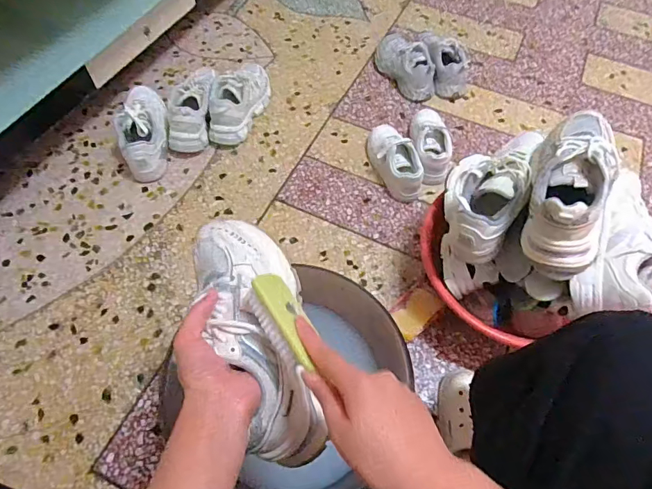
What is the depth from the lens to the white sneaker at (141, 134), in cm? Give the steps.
Edges: (138, 85), (143, 183)
Real size parallel to the image plane ≈ 24.9 cm
Size in pixels = √((143 − 138)² + (183 − 85)²) = 98 px
Focal length ≈ 440 px
Depth = focal length × real size ÷ size in pixels = 440 × 24.9 ÷ 98 = 111.8 cm
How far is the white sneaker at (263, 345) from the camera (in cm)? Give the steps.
Edges: (236, 220), (283, 465)
Real size parallel to the image plane ≈ 25.4 cm
Size in pixels = √((283 − 236)² + (465 − 220)²) = 249 px
Depth = focal length × real size ÷ size in pixels = 440 × 25.4 ÷ 249 = 44.9 cm
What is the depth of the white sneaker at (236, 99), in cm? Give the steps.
Edges: (241, 67), (240, 143)
Real size parallel to the image plane ≈ 20.7 cm
Size in pixels = √((241 − 240)² + (143 − 67)²) = 76 px
Depth = focal length × real size ÷ size in pixels = 440 × 20.7 ÷ 76 = 119.8 cm
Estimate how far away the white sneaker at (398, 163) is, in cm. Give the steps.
Edges: (374, 127), (417, 199)
Real size parallel to the image plane ≈ 20.4 cm
Size in pixels = √((417 − 374)² + (199 − 127)²) = 84 px
Depth = focal length × real size ÷ size in pixels = 440 × 20.4 ÷ 84 = 106.9 cm
